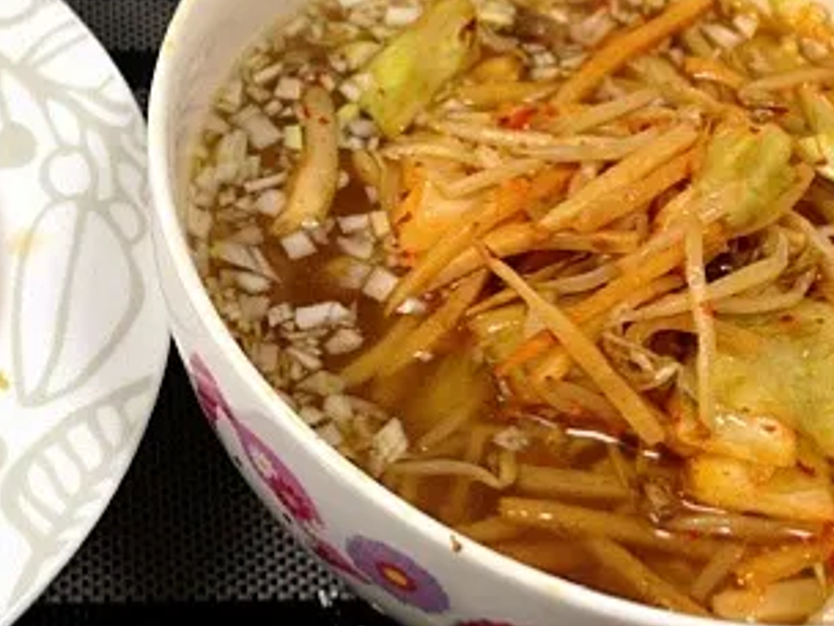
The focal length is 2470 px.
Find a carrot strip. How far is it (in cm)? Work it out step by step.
Pixel: (596, 525)
Edge pixels: (500, 506), (717, 547)
Apparent size = √((717 - 500)² + (547 - 506)²) = 221 px
Actual size ≈ 4.7 cm
Depth = focal length · actual size / apparent size = 2470 · 4.7 / 221 = 52.5 cm
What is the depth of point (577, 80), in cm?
59.8
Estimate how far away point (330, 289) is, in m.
0.569
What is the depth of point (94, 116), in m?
0.627
